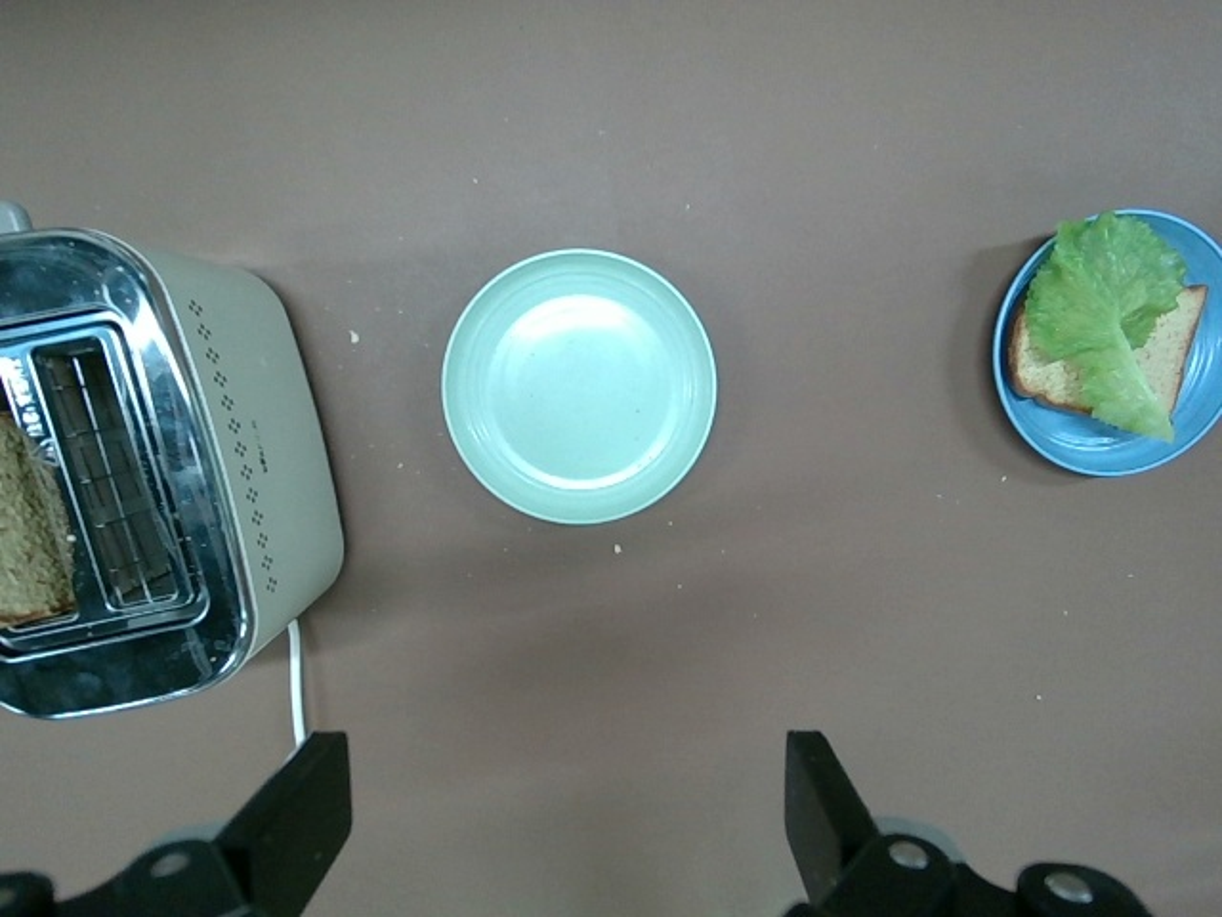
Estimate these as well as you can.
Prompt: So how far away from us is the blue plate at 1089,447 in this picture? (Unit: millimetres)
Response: About 572 mm

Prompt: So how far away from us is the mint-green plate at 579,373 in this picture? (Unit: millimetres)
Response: About 553 mm

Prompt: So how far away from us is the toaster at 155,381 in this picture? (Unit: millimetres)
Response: About 368 mm

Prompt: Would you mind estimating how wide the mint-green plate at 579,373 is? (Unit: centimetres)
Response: About 19.9 cm

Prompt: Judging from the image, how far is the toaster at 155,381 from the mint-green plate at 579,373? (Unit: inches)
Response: About 10.9 in

